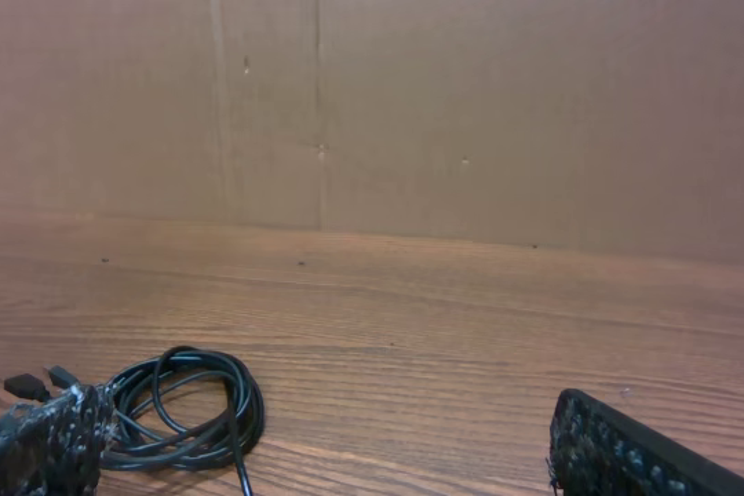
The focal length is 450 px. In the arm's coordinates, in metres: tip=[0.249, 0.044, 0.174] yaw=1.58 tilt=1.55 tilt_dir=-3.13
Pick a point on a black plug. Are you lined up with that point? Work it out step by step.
Black plug: pixel (24, 386)
Going straight down, the gripper lands: below the image
Gap right in the image ≈ -0.259 m
Gap up in the image ≈ 0.202 m
Image right, in the arm's axes = (cos(yaw), sin(yaw)) = (cos(1.58), sin(1.58)) = (-0.009, 1.000)
Image up, in the arm's axes = (-sin(yaw), cos(yaw)) = (-1.000, -0.009)
Move = gap right × image right + gap up × image up = -0.259 × (-0.009, 1.000) + 0.202 × (-1.000, -0.009) = (-0.200, -0.261) m
Goal = tip + move = (0.249, 0.044) + (-0.200, -0.261) = (0.049, -0.217) m
Length of the move = √((-0.200)² + (-0.261)²) = 0.329 m
Lined up (within 0.02 m)? 0.329 ≥ 0.02, so no
